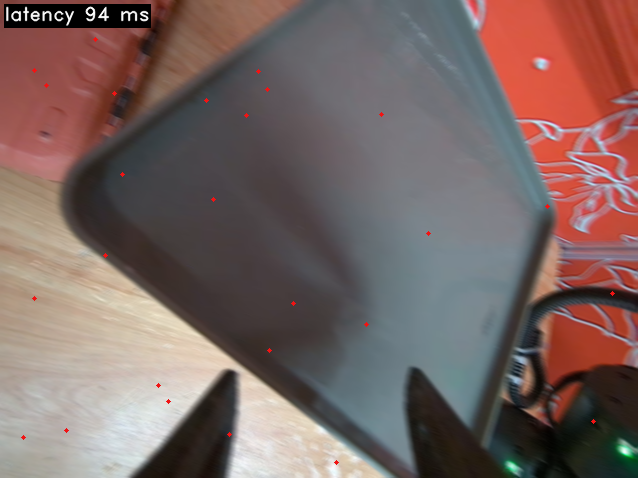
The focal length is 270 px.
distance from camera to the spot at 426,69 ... 14 cm
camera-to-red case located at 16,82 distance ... 17 cm
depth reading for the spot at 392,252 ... 12 cm
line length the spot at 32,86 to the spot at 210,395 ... 22 cm
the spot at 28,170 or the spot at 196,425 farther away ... the spot at 28,170
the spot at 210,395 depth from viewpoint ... 8 cm
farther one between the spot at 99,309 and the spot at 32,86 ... the spot at 99,309
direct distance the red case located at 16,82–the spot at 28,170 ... 5 cm
